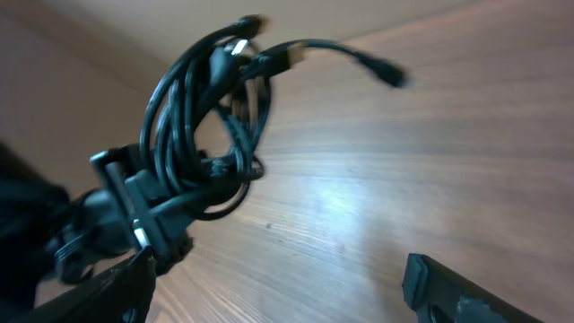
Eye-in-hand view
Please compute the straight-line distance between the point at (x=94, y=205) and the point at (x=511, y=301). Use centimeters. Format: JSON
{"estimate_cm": 36.7}

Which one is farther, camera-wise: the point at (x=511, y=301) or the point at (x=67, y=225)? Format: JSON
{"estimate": "point at (x=511, y=301)"}

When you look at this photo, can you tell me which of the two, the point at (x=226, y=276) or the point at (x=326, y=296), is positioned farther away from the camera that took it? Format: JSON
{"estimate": "point at (x=226, y=276)"}

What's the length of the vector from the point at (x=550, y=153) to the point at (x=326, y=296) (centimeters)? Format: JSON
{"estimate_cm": 29.5}

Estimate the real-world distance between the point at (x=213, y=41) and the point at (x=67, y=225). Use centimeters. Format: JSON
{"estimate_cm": 17.9}

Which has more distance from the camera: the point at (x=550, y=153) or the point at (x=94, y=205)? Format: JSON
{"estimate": "point at (x=550, y=153)"}

